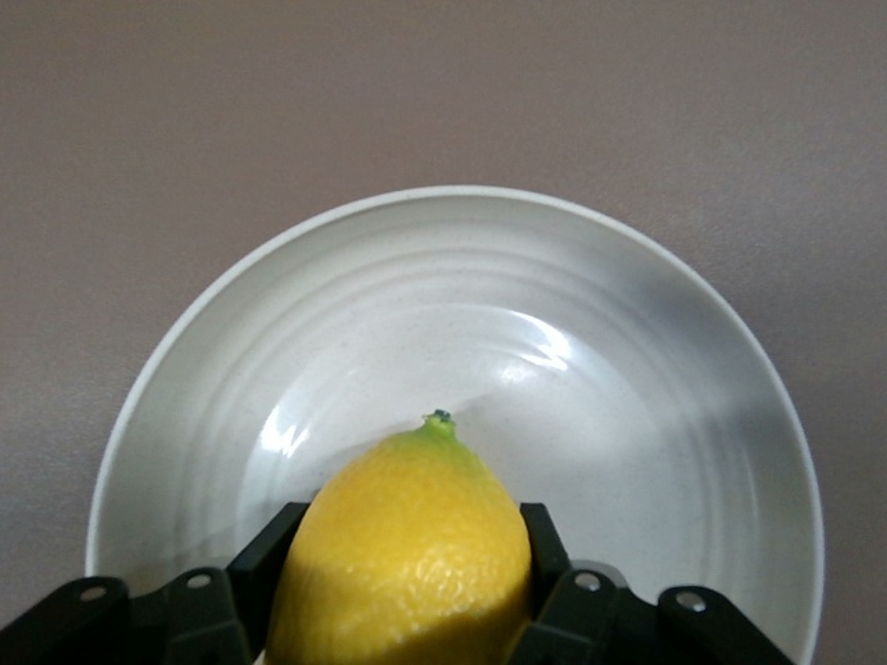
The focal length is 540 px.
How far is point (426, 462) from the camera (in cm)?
13.0
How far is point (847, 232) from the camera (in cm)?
18.1
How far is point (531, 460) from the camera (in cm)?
16.2
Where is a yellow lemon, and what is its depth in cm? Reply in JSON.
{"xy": [405, 554], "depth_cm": 10.9}
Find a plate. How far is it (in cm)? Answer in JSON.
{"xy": [624, 359], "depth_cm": 16.1}
